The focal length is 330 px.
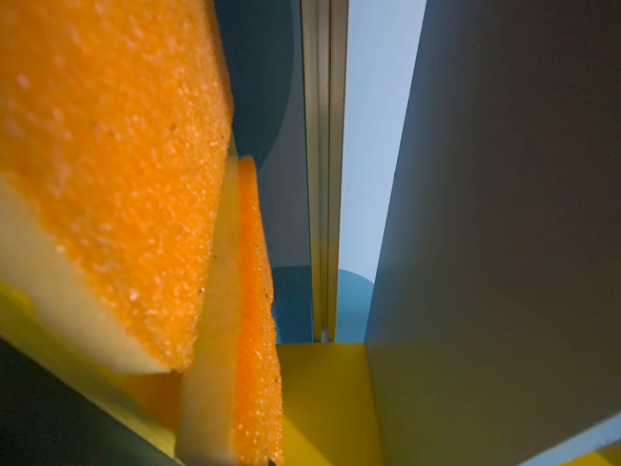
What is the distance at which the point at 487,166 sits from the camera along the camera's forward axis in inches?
6.01

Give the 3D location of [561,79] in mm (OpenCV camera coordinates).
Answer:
(71, -40, 116)

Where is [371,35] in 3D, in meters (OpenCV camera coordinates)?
(0.044, -0.142, 0.295)

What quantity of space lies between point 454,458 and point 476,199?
0.125 meters

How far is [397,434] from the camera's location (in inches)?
10.99

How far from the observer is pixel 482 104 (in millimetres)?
158

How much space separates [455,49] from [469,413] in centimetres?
16.1

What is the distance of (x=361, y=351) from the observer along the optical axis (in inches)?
16.46

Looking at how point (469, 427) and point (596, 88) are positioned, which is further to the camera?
point (469, 427)

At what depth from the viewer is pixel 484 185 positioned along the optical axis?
0.506 ft

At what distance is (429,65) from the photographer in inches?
8.43

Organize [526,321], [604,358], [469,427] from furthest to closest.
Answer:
[469,427], [526,321], [604,358]

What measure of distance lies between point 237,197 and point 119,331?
0.225 feet

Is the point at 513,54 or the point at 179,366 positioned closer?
the point at 179,366

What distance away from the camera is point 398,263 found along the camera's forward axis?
273 millimetres

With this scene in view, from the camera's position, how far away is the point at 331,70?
24.3cm

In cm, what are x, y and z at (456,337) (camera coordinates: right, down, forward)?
(7.2, 5.0, 17.5)

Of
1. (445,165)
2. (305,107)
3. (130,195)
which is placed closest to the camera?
(130,195)

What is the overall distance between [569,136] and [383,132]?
0.239 m

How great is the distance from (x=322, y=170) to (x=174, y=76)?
0.222m

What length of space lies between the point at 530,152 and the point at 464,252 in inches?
2.08

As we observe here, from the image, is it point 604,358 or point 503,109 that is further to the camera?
point 503,109

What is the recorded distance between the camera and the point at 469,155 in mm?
168
